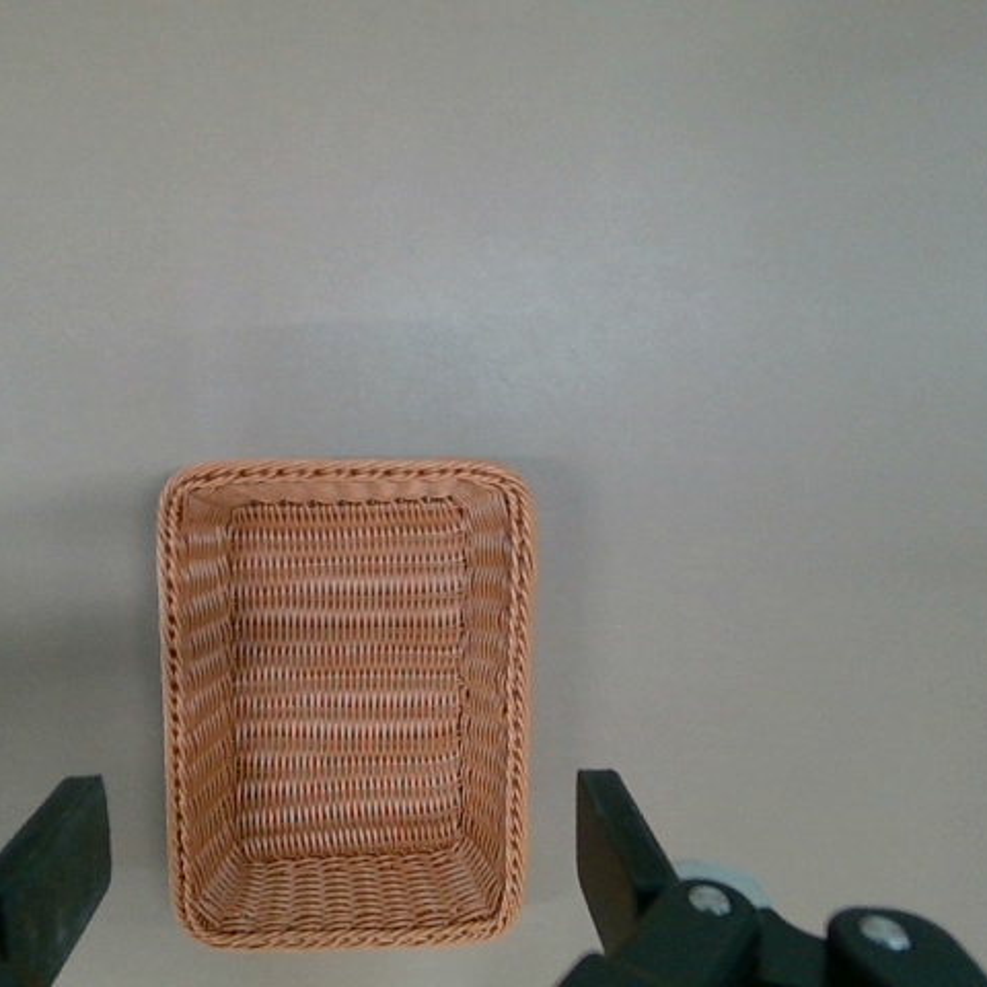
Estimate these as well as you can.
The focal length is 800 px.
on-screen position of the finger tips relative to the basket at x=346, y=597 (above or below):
below
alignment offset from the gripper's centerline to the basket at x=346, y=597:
2 centimeters to the left, then 6 centimeters down
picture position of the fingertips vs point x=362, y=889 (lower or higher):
higher
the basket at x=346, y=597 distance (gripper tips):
41 centimeters
